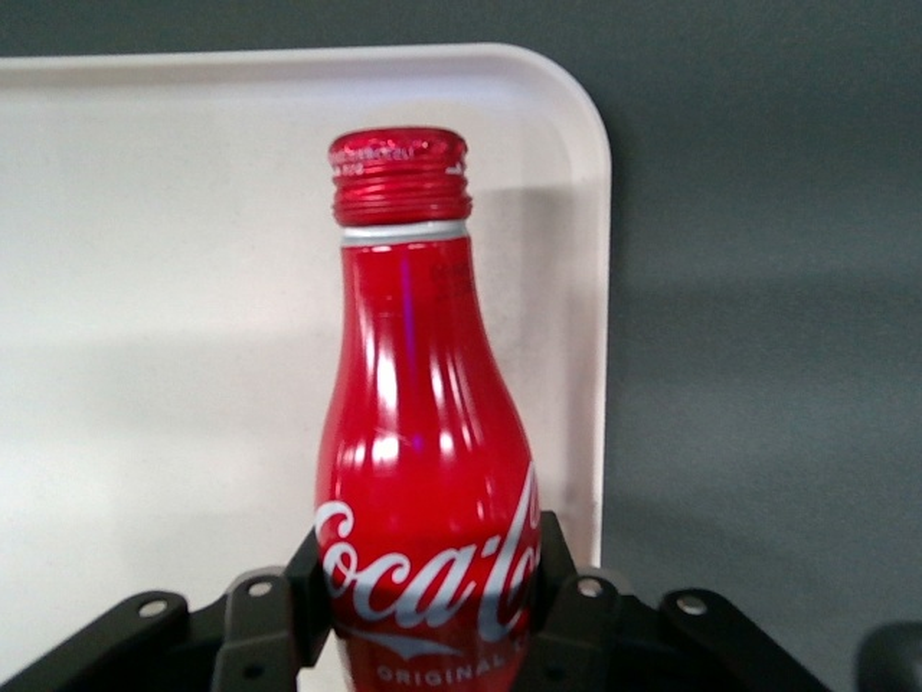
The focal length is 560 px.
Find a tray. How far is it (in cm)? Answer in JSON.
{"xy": [170, 237], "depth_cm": 17.8}
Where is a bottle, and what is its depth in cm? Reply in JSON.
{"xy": [427, 498], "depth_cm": 10.5}
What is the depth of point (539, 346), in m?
0.177
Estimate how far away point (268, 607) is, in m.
0.100
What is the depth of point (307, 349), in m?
0.180
